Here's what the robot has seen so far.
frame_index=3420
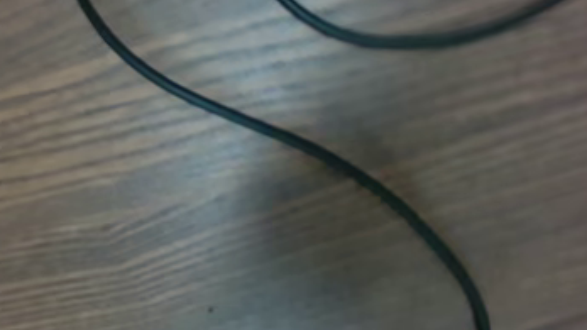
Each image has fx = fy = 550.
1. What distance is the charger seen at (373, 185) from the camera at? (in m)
0.236
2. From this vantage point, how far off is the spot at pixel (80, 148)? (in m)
0.239
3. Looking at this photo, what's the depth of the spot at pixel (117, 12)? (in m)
0.232
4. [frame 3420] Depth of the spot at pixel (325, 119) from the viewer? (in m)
0.238
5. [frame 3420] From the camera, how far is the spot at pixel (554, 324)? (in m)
0.248
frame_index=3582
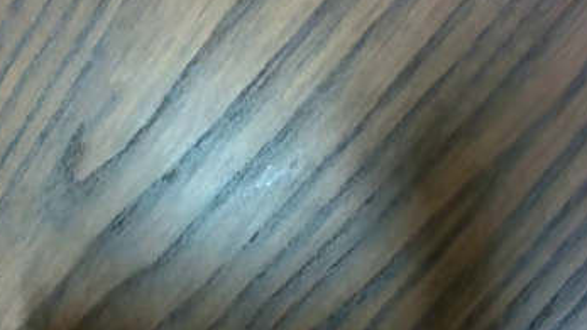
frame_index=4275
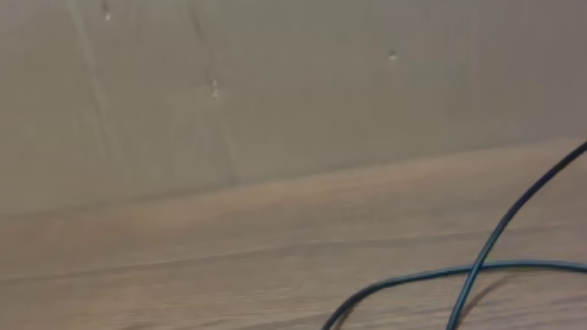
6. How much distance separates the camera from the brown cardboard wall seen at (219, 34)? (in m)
0.596
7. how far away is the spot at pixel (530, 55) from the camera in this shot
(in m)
0.574
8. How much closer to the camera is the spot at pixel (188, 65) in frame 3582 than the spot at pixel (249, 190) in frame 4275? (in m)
0.521
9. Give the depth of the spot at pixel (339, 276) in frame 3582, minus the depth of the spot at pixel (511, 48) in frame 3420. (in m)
-0.125
